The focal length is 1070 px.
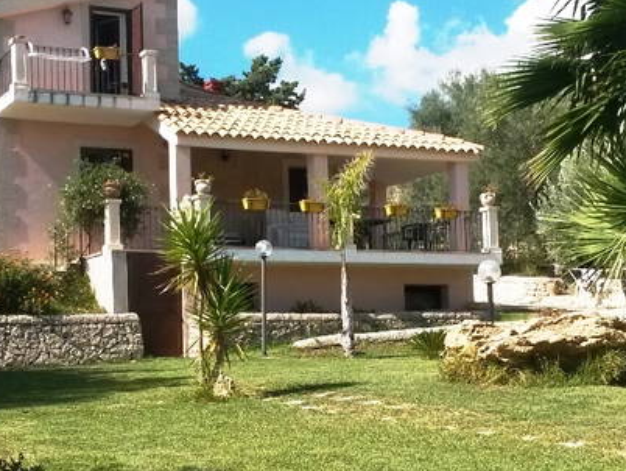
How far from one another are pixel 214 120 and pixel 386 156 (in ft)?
12.5

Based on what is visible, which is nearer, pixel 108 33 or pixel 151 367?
pixel 151 367

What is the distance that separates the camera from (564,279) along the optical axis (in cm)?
3171

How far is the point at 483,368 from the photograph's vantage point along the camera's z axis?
13.8m

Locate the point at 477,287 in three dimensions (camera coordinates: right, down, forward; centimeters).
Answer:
(494, 158, 3246)

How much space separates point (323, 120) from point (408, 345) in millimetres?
6851

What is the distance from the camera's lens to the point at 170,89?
76.8 feet

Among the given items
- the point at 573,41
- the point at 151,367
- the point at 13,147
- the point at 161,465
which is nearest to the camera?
the point at 161,465

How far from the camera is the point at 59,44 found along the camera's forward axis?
22.4 meters

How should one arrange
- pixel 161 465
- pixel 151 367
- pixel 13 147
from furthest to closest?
pixel 13 147 > pixel 151 367 > pixel 161 465

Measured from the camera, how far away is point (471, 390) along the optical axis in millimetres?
12722

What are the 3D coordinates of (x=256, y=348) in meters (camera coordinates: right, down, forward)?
(-1.04, 2.06, 19.48)

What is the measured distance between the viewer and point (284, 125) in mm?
22747

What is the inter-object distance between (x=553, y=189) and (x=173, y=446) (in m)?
20.6

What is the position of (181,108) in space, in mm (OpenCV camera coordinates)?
(-2732, -2626, 22238)

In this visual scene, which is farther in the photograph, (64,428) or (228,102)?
(228,102)

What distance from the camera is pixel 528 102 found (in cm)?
1015

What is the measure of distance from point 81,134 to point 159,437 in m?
13.9

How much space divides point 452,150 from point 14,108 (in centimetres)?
922

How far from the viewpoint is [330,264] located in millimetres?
22088

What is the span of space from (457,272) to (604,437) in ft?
49.4

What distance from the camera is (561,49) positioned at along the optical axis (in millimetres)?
9860

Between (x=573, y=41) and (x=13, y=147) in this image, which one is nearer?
(x=573, y=41)
